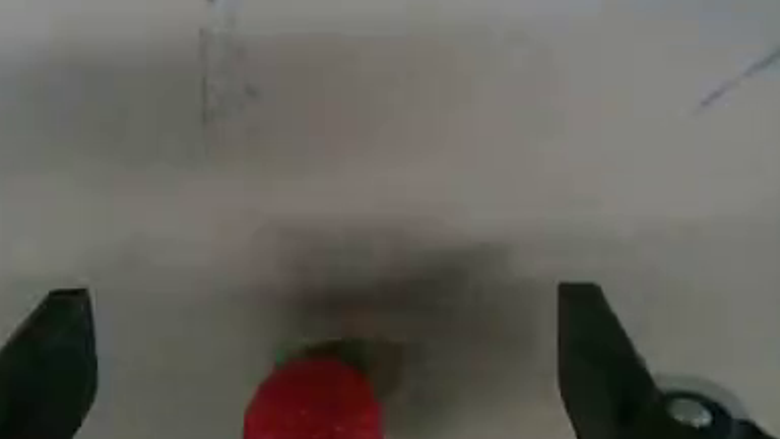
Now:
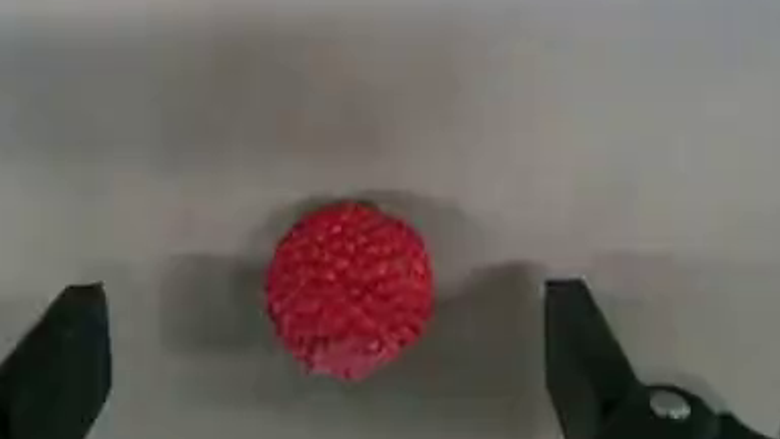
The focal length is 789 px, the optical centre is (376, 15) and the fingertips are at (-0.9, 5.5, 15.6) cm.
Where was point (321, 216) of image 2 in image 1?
[288, 381]
